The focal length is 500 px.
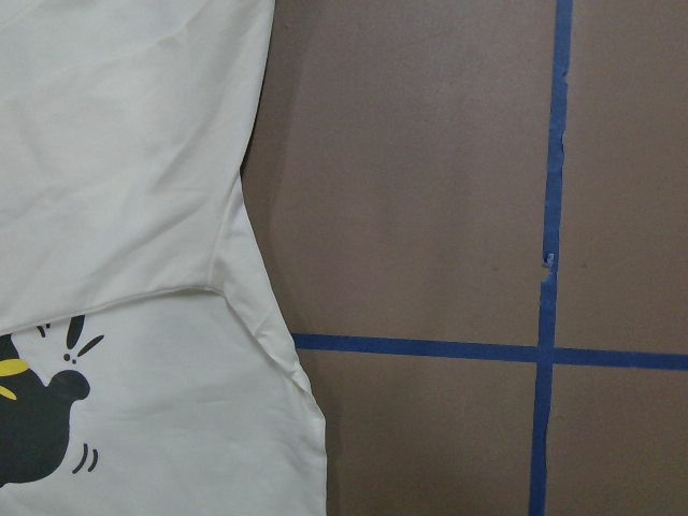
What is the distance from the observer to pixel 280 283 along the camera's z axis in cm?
32.0

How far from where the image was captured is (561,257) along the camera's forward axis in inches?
12.23

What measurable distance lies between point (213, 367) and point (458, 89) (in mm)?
235

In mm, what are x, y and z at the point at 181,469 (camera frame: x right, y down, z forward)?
(-105, 137, 319)

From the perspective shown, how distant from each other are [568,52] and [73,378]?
37.9cm

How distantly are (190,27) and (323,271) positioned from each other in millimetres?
182

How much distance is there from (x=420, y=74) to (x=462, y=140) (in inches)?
1.96

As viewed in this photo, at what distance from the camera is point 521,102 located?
0.31m

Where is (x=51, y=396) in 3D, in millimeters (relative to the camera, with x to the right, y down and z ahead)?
(-192, 91, 323)

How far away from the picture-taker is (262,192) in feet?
1.05

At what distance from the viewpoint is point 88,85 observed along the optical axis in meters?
0.33

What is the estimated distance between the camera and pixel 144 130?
1.066 ft

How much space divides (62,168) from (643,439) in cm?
40.9

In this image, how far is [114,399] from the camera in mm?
320

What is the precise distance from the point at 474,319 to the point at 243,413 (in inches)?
6.21

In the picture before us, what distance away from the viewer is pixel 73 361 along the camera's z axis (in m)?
0.32

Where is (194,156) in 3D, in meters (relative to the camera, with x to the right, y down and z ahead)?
(-0.098, -0.065, 0.323)

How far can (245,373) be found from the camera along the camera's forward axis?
1.032 feet
